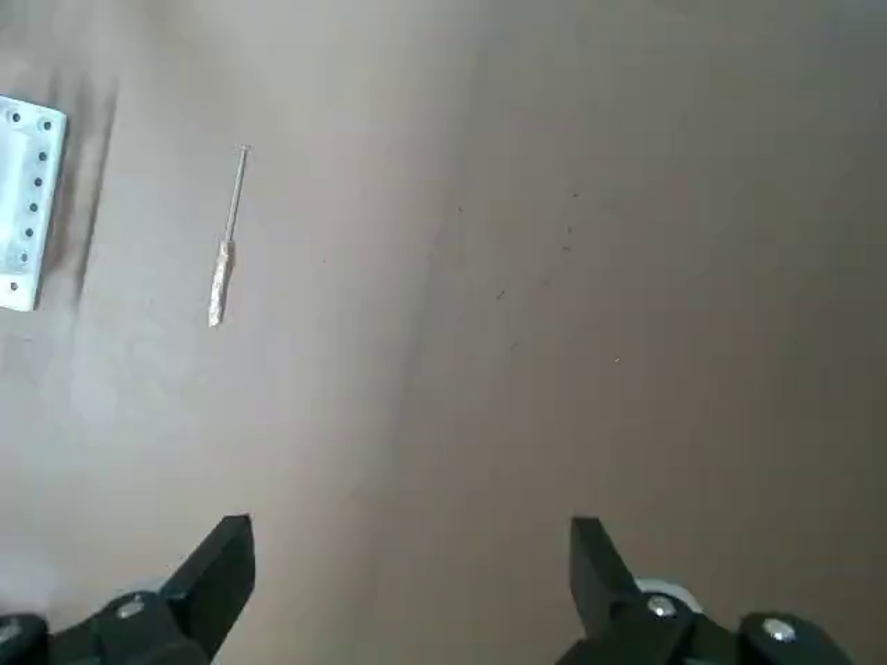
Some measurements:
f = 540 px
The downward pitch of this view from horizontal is 85 deg.
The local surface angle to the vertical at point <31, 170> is 71 deg.
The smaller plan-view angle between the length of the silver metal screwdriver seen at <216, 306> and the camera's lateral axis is 79 deg.
